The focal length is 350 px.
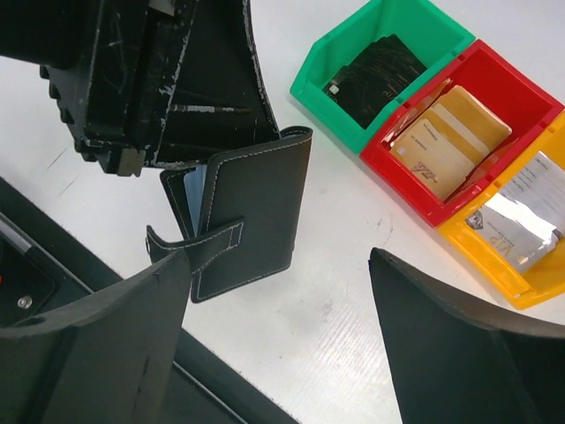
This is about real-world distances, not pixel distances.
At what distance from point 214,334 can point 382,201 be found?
25.2 cm

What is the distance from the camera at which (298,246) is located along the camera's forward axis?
409mm

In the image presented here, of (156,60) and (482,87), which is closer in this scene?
(156,60)

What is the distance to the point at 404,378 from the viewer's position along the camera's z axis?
0.358ft

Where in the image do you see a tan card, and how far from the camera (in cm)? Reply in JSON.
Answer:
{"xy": [450, 132], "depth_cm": 41.8}

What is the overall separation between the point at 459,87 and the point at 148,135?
1.420 ft

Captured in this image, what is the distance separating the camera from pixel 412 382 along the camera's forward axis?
10.2cm

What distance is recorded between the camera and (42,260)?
16.14 inches

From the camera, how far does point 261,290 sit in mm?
397

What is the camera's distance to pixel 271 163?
0.558ft

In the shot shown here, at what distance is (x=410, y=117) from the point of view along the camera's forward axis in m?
0.398

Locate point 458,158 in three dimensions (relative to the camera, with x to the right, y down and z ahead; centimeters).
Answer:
(21.1, -7.0, 41.2)

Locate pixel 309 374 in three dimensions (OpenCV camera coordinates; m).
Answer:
(0.028, 0.172, 0.374)

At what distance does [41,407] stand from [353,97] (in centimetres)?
44.1

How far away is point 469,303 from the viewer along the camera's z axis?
3.47 inches

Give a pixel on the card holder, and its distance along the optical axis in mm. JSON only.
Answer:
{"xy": [252, 213], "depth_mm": 182}

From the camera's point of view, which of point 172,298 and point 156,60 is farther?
point 172,298

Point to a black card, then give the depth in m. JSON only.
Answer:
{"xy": [375, 71], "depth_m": 0.444}

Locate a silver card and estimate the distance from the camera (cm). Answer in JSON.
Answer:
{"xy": [521, 222], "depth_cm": 38.8}

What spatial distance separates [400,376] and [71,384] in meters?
0.095

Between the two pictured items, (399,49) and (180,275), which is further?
(399,49)
